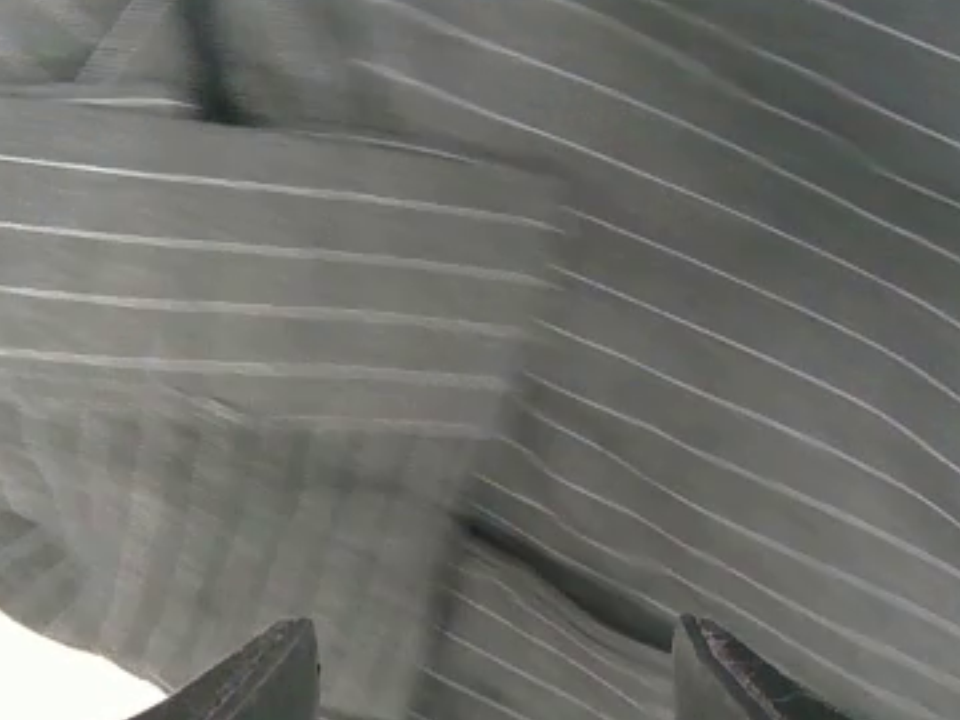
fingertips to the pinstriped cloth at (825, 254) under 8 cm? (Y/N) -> N
